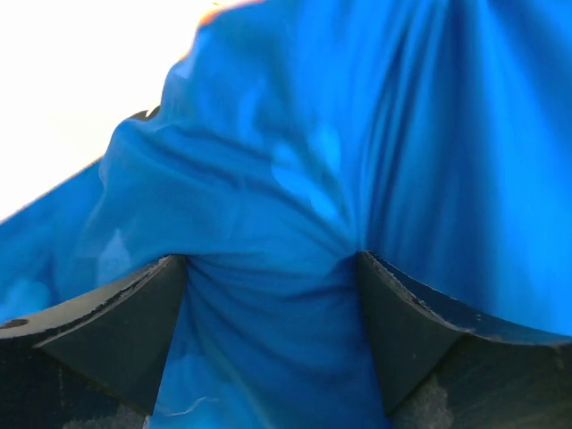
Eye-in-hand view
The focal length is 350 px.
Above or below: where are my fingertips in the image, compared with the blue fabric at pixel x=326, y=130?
Below.
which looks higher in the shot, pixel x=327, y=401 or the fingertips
The fingertips.
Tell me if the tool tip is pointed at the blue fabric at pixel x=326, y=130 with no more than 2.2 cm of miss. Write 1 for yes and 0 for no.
0
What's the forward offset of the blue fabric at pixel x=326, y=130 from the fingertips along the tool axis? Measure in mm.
37 mm.
